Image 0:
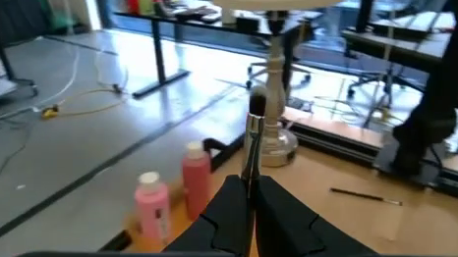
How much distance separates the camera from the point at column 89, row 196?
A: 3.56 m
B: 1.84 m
B: 1.84 m
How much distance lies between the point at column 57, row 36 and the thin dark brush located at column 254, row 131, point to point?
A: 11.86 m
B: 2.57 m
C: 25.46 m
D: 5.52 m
D: 5.52 m
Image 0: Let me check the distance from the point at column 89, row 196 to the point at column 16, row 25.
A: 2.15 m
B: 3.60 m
B: 3.60 m
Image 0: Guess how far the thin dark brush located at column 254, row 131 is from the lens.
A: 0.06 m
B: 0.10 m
B: 0.10 m
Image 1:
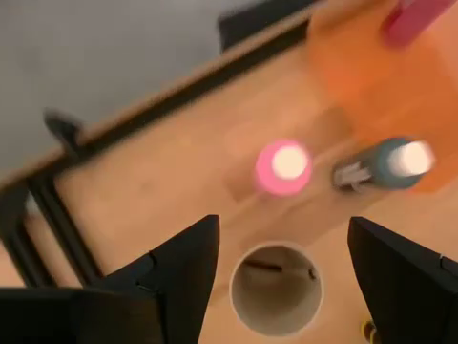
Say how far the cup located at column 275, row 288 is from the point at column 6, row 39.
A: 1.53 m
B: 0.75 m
A: 1.53 m
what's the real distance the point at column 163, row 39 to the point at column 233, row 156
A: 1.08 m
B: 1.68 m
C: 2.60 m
A: 1.08 m
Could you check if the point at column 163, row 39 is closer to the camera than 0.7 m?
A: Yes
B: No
B: No
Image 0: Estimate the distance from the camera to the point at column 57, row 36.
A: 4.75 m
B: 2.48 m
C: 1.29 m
A: 4.75 m
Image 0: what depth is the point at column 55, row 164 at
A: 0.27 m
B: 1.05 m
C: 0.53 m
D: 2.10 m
D: 2.10 m
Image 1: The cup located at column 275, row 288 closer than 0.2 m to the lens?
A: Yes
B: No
B: No
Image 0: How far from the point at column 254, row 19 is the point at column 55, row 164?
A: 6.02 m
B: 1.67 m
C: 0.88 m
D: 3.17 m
B: 1.67 m
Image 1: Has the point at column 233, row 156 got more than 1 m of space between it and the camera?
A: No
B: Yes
A: No
